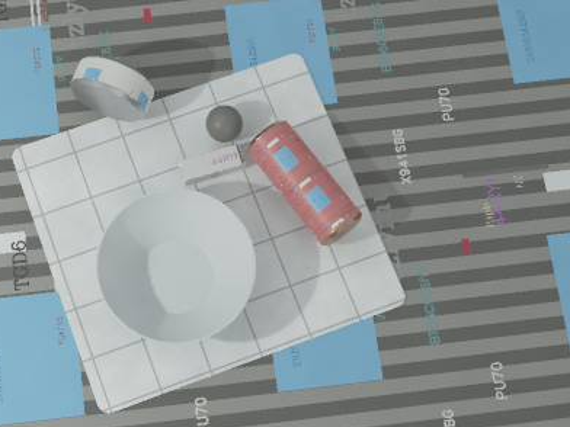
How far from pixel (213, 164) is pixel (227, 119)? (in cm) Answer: approx. 5.0 centimetres
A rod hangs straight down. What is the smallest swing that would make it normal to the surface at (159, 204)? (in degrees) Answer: approx. 57 degrees
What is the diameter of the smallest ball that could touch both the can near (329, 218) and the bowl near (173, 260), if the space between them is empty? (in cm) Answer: approx. 6.5 centimetres
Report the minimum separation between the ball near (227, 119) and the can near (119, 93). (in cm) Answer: approx. 6.1 centimetres
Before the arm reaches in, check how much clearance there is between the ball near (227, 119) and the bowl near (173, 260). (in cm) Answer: approx. 8.1 centimetres
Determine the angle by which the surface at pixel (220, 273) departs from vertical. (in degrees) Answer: approx. 44 degrees
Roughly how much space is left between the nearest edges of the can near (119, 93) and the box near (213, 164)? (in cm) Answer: approx. 5.9 centimetres
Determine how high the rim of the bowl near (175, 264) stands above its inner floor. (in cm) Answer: approx. 5.2 centimetres
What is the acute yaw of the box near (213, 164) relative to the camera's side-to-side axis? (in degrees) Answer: approx. 18 degrees
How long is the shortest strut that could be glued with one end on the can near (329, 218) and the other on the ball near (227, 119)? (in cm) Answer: approx. 1.9 centimetres
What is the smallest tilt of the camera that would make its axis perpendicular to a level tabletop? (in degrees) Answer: approx. 18 degrees
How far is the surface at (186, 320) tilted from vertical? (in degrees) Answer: approx. 42 degrees
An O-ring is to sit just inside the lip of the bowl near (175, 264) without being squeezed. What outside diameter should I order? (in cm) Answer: approx. 15.6 centimetres
